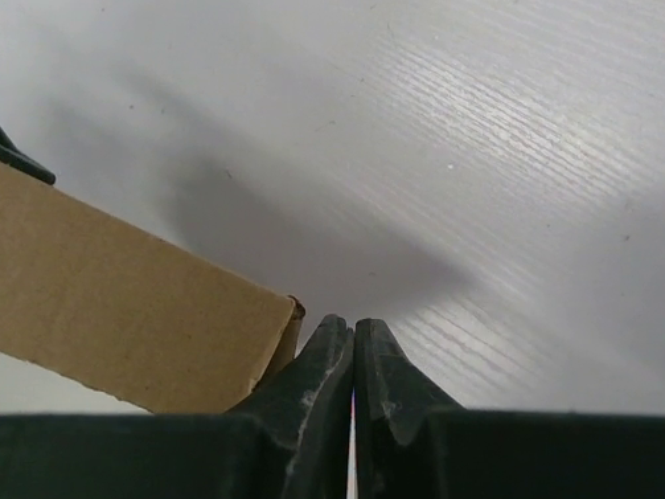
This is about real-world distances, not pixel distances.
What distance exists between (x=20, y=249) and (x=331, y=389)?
0.218 ft

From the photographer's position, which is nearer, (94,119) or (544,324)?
(544,324)

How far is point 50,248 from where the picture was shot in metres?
0.104

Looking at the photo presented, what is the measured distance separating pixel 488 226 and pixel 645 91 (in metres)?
0.083

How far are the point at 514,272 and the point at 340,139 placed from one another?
0.111m

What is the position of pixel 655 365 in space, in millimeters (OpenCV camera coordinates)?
(134, 48, 205)

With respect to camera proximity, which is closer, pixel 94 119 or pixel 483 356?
pixel 483 356

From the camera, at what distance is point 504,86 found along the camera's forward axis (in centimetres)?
22.9

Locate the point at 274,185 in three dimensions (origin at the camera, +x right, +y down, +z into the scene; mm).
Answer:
(-32, -35, 294)

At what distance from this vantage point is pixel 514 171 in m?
0.229

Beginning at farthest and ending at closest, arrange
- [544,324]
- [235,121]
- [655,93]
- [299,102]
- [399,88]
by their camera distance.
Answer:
[235,121] > [299,102] > [399,88] > [544,324] > [655,93]

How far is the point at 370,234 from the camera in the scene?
266mm

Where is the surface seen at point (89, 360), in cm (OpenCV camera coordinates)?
(-4.9, 2.2, 10.6)

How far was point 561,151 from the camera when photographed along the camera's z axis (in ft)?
0.717

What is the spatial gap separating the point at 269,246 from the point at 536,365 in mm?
155

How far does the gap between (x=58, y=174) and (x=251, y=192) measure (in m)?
0.177

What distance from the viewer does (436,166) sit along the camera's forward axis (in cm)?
24.7

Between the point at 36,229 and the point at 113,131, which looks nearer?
the point at 36,229

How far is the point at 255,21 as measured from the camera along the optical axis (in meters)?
0.293

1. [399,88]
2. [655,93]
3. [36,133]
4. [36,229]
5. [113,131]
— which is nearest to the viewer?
[36,229]

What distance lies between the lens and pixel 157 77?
0.333 metres

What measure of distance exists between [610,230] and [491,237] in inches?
1.97

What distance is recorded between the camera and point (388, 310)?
0.866 feet
